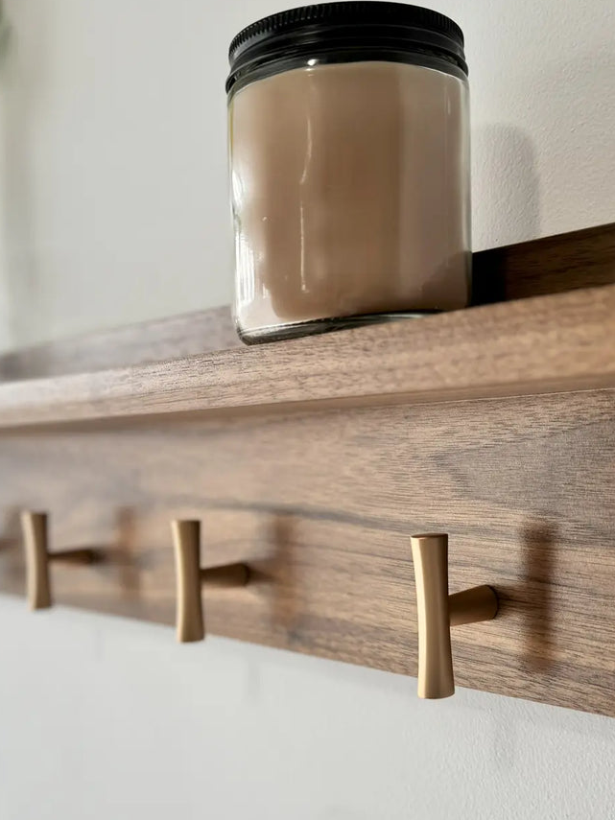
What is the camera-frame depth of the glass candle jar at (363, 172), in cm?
36.6
